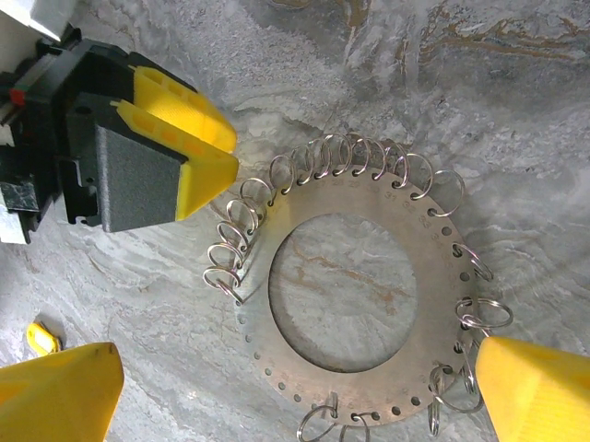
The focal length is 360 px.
In this image, the depth of the point at <359, 366> is roughly seven inches.
Measured from the camera, the point at <516, 366> is three inches away.
Relative to the camera, the point at <495, 156> sits at a depth of seven inches.
The distance separating the point at <516, 366> and the point at <495, 156> is roughly five inches.
Of the point at <295, 403> and the point at <507, 414>, the lower depth value goes to the point at <507, 414>.
From the point at <51, 132> to the point at <516, 241> it is eight inches.
